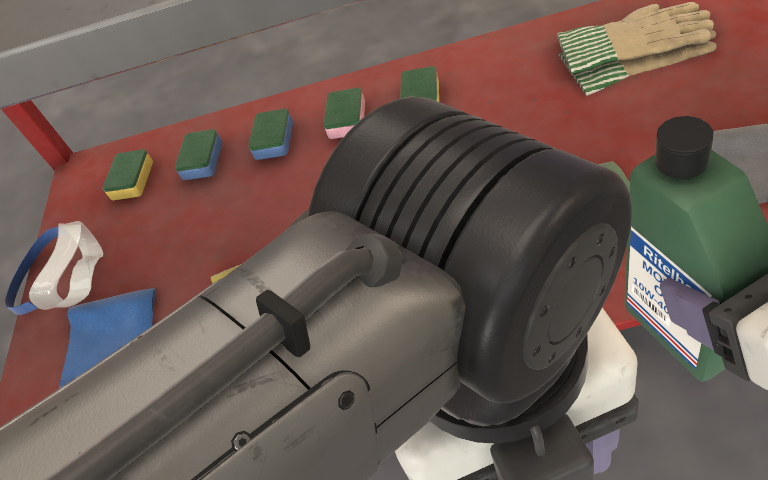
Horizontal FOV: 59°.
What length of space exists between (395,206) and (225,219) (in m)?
1.014

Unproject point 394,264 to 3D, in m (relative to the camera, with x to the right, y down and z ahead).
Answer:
(0.002, 0.005, 0.153)

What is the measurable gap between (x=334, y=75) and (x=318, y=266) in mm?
1757

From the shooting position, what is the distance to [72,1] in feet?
1.574

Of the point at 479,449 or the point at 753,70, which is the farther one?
the point at 753,70

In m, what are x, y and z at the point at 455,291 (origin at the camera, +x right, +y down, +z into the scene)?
(0.017, 0.012, 0.163)

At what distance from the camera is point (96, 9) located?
0.463 m

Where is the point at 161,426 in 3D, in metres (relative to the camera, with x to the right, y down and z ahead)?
(-0.040, 0.033, 0.122)

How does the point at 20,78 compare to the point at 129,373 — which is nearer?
the point at 129,373

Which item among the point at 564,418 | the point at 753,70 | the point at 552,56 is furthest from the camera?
the point at 552,56

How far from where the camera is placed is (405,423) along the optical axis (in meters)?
0.168

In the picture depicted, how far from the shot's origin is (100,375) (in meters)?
0.140

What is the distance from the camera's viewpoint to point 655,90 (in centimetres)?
110.9

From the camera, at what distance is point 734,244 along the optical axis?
47.2 centimetres

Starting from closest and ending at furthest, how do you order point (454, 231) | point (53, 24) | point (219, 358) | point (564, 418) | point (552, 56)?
point (219, 358), point (454, 231), point (564, 418), point (53, 24), point (552, 56)

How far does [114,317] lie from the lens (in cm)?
106.3

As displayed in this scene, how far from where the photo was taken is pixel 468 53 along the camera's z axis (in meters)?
1.284

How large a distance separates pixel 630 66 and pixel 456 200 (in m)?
1.093

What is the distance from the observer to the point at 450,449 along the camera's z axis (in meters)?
0.243

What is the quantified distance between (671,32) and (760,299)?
83.1 centimetres

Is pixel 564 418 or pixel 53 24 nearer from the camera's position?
pixel 564 418

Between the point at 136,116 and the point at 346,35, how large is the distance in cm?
64.3

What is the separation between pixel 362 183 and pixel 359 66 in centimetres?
172.3
